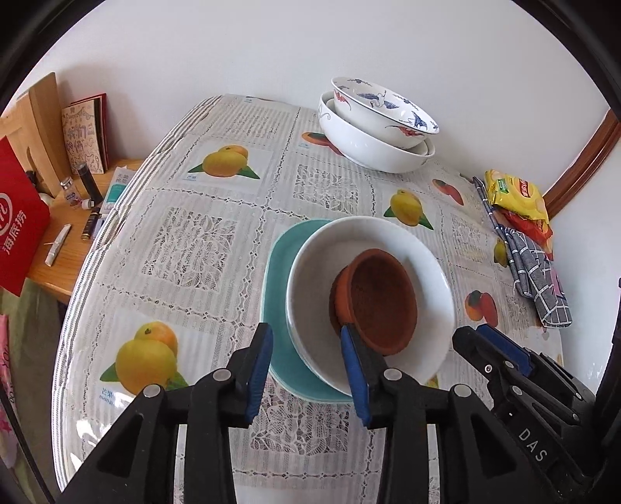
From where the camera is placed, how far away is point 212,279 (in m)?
0.195

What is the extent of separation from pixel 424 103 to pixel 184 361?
1.844ft

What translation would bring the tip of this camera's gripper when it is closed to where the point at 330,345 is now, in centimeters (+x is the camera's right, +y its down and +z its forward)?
(1.4, 1.0, 0.5)

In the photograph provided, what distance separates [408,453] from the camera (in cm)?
4.4

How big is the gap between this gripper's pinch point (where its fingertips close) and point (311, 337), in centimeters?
0.4

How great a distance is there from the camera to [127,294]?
6.51 inches

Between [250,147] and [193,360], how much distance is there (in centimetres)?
26.9

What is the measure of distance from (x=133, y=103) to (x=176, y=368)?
0.572m

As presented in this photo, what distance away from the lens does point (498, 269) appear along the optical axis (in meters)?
0.321

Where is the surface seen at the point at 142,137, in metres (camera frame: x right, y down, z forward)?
(-0.403, -0.326, 0.414)

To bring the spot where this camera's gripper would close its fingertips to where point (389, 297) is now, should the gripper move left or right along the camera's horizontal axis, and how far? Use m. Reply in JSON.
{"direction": "right", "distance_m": 0.059}

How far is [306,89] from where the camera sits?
358 millimetres

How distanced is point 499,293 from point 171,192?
0.485m

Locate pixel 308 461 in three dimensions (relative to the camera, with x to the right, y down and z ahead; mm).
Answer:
(2, 151, 143)

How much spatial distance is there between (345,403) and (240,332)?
97mm

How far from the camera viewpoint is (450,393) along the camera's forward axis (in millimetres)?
64

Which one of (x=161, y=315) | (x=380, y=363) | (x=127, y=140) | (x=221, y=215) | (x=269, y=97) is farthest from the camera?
(x=127, y=140)

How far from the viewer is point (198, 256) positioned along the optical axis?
0.201 metres

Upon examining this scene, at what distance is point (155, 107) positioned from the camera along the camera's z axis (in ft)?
1.170

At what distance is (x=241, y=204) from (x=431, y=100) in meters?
0.433

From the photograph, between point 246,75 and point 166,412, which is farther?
point 246,75

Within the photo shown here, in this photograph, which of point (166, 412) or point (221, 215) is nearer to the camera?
point (166, 412)

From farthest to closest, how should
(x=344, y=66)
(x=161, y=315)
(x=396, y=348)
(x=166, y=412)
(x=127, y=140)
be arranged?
1. (x=127, y=140)
2. (x=344, y=66)
3. (x=161, y=315)
4. (x=396, y=348)
5. (x=166, y=412)

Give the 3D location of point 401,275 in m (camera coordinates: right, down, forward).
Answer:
(0.070, 0.004, 0.167)

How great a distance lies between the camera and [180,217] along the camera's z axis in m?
0.214

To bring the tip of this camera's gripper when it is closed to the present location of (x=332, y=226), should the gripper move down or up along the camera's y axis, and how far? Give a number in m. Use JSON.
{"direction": "up", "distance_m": 0.063}

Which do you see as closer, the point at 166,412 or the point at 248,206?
the point at 166,412
